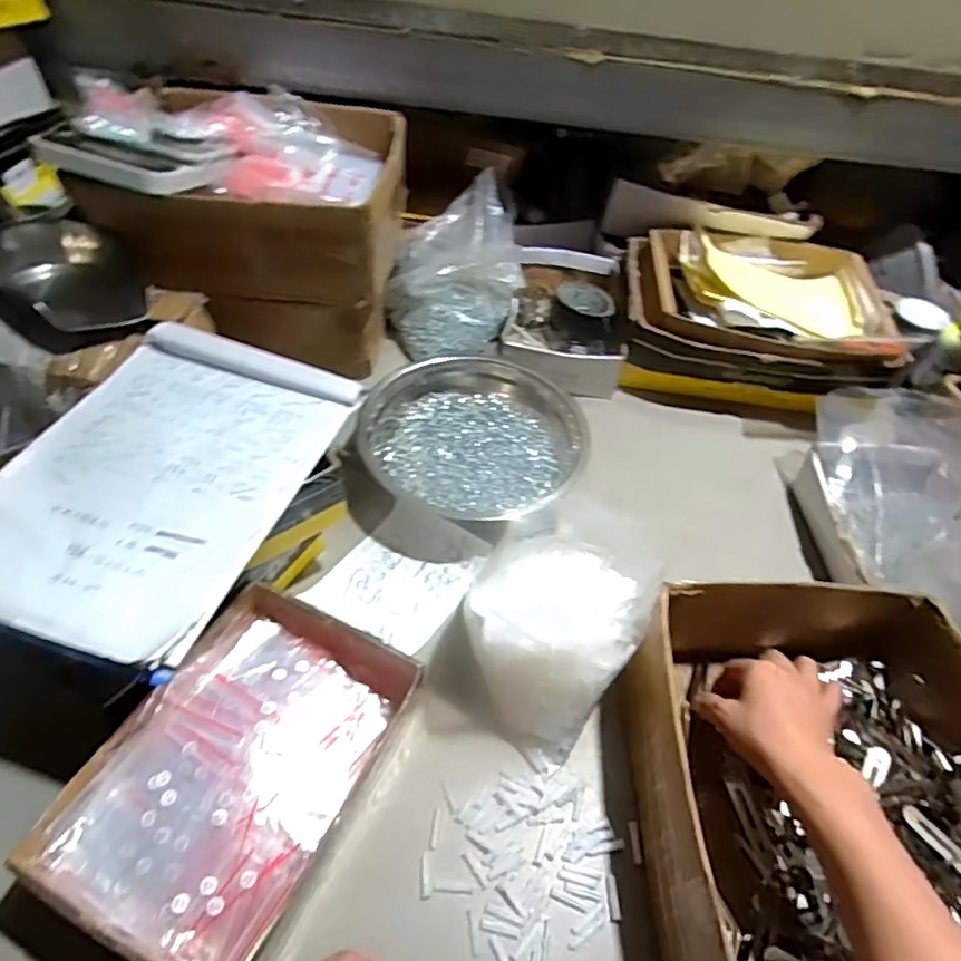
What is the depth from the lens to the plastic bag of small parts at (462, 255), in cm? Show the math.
Edge pixels: (482, 171), (481, 354)
Physical size parallel to the image plane ≈ 24.9 cm
Apparent size = √((482 − 481)² + (354 − 171)²) = 183 px
Focal length ≈ 650 px
Distance = focal length × physical size / apparent size = 650 × 24.9 / 183 = 88.4 cm
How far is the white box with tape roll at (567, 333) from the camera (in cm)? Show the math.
Edge pixels: (571, 250), (571, 395)
Physical size parallel to the image plane ≈ 20.4 cm
Apparent size = 395 − 250 = 145 px
Distance = focal length × physical size / apparent size = 650 × 20.4 / 145 = 91.4 cm
